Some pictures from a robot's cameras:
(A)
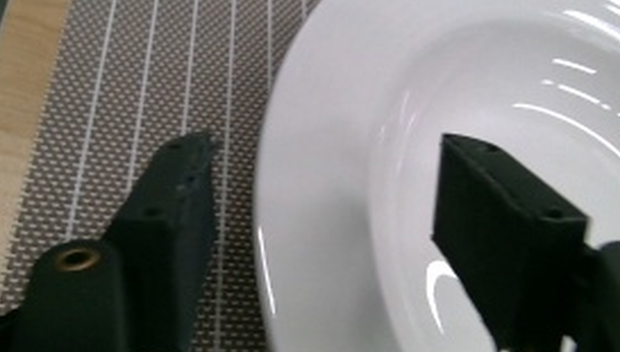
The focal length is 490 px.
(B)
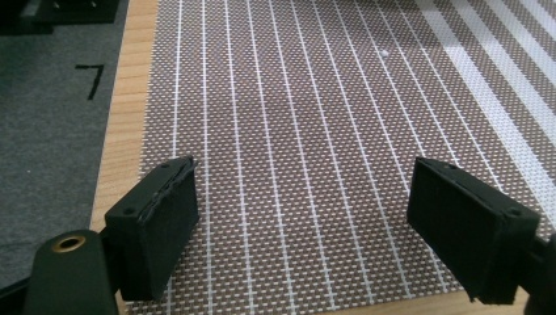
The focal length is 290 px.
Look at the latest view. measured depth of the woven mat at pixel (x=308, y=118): 12.5 centimetres
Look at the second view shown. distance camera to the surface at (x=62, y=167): 81.1 centimetres
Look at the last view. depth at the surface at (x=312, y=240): 10.0 centimetres
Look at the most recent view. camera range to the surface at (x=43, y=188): 77.9 centimetres
